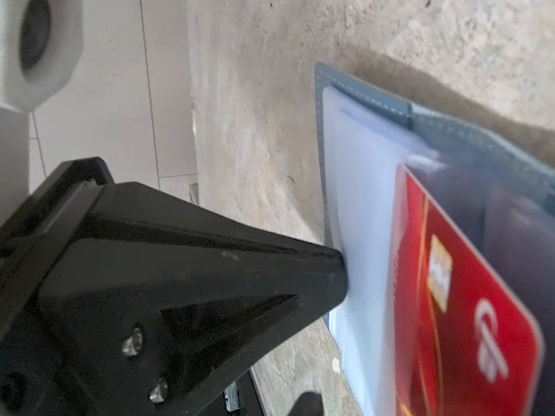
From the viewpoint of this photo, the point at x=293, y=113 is 8 inches away.
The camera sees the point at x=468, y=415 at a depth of 3 inches.
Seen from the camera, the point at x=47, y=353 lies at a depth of 5 inches.
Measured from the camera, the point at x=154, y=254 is 5 inches away.
